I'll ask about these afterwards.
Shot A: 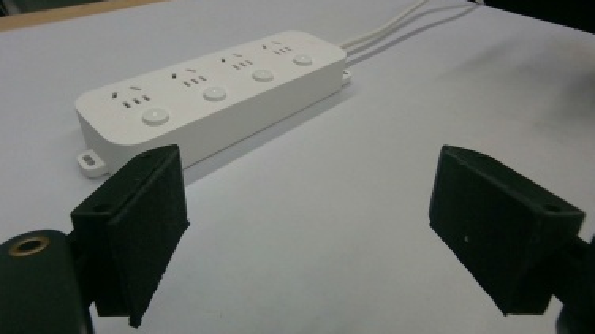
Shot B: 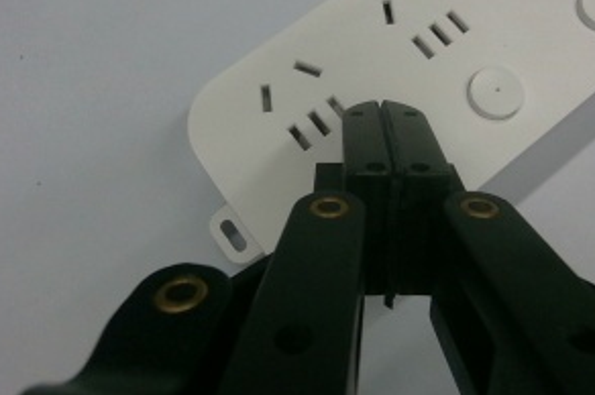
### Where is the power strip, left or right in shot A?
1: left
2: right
1: left

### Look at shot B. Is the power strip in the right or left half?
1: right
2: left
1: right

